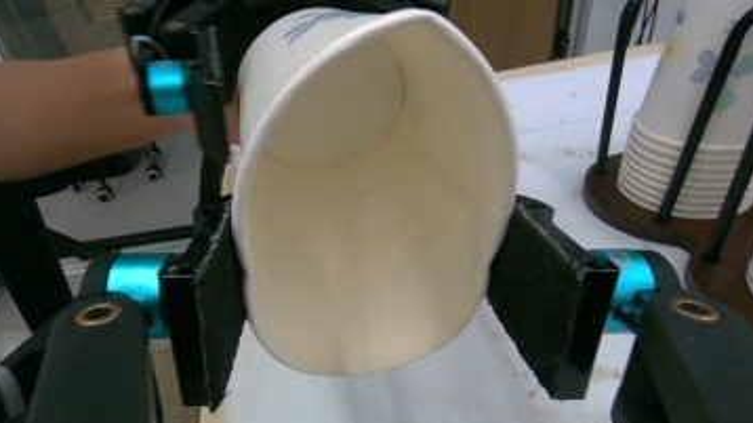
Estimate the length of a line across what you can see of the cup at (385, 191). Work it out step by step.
True size ≈ 5.7 cm
Endpoints: (234, 191), (514, 191)
Size in pixels = 514 − 234 = 280 px
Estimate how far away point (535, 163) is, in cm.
36.9
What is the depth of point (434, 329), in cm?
11.3
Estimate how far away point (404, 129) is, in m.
0.147
